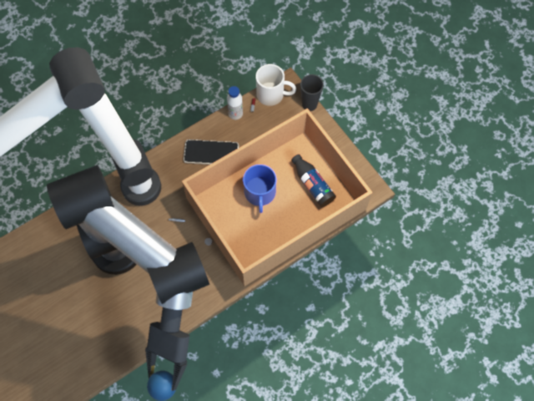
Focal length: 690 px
Check the photo: how much farther is the mug at pixel <259, 185> than the ball at pixel <160, 385>?
a. 0.19 meters
b. 0.39 meters
-> b
Check the photo: how much farther is the spot at pixel <322, 98> than the bottle at pixel <234, 103>?
a. 0.67 meters
b. 1.00 meters
-> b
Check the photo: how much farther is the spot at pixel <217, 103> than the spot at pixel <318, 185>?
a. 0.53 meters
b. 1.05 meters
c. 2.07 meters
-> b
